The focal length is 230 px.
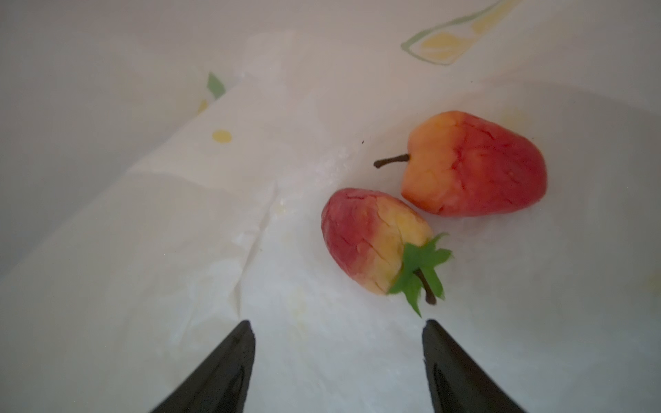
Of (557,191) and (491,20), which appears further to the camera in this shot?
(491,20)

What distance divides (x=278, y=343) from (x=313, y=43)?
0.250 meters

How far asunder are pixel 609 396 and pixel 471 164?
0.379 ft

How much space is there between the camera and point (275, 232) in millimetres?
202

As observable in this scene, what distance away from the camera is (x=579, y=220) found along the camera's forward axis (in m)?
0.123

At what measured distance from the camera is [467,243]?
141 millimetres

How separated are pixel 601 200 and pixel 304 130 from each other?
19.5 centimetres

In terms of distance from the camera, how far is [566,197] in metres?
0.127

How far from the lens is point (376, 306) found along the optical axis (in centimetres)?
15.4

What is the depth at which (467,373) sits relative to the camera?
0.215ft

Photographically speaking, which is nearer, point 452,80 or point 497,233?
point 497,233

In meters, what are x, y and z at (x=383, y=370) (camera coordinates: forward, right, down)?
(0.144, 0.029, 0.099)

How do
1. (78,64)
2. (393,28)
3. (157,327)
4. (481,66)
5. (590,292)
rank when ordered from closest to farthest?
(590,292)
(481,66)
(393,28)
(157,327)
(78,64)

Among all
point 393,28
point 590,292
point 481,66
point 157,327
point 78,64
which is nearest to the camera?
point 590,292

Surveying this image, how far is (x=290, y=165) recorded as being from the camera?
0.207 m

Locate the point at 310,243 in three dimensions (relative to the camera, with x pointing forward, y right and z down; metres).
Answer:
(0.185, -0.022, 0.032)

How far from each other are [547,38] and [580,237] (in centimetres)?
12.0

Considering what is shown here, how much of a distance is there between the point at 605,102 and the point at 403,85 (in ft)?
0.383

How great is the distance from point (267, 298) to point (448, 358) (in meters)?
0.152

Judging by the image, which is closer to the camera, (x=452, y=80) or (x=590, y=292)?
(x=590, y=292)

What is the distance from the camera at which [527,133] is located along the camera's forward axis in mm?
140

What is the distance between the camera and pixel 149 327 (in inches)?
9.78

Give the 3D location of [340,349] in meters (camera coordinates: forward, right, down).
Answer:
(0.158, 0.002, 0.095)
